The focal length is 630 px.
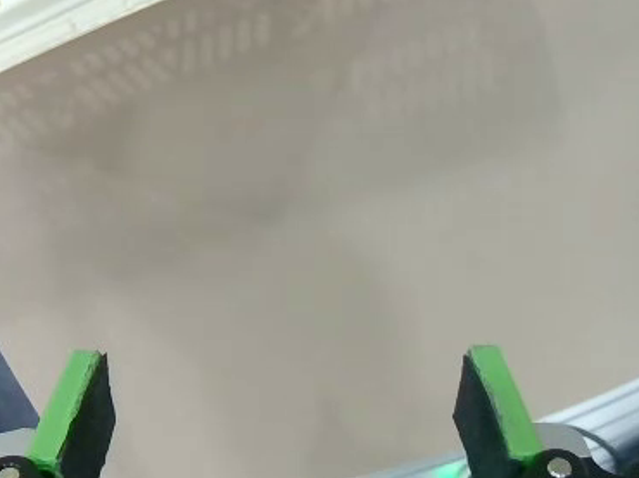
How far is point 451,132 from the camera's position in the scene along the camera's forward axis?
0.361m

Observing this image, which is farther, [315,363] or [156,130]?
[315,363]

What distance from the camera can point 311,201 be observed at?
0.374 m

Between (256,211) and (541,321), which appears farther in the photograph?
(541,321)

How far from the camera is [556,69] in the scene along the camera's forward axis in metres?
0.349

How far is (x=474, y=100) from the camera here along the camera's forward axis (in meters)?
0.355

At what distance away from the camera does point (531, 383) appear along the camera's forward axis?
426 millimetres

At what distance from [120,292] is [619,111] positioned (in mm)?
340

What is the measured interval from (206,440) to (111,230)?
0.173 meters

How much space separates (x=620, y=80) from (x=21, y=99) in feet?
1.218

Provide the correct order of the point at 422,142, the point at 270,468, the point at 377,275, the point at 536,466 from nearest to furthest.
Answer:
the point at 536,466
the point at 422,142
the point at 377,275
the point at 270,468

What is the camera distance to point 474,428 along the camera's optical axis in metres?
0.126

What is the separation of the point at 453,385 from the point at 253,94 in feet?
0.783

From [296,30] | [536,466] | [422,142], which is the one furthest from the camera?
[422,142]

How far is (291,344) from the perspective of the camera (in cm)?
41.0

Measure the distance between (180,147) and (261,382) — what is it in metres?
0.169

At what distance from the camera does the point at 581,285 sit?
0.400 meters

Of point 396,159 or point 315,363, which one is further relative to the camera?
point 315,363

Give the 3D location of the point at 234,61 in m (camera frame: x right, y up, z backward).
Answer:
(-0.047, 0.101, -0.343)

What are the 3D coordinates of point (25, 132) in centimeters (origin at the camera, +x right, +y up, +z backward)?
(-18.1, 6.5, -35.3)

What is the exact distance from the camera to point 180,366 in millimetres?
415

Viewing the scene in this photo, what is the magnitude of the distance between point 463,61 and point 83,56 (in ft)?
0.729

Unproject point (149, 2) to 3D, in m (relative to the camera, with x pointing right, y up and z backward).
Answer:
(-0.094, 0.133, -0.325)
